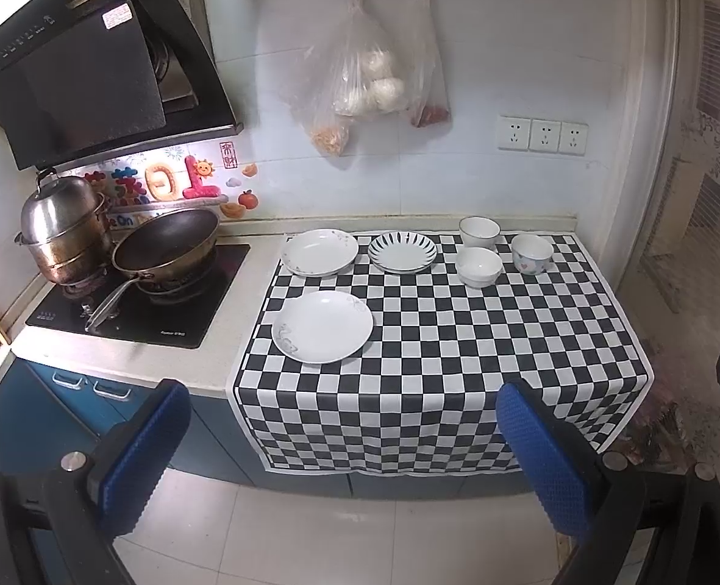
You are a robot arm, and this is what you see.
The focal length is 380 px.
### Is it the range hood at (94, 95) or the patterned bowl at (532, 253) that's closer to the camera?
the range hood

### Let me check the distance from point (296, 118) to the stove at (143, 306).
~70.8 cm

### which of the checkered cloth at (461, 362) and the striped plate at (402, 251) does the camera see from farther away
the striped plate

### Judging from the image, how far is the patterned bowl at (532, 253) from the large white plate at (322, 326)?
~65.3 cm

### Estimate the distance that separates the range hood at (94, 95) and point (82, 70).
~8.2 cm

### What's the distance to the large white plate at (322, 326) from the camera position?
~89.2 cm

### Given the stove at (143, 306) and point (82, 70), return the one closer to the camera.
point (82, 70)

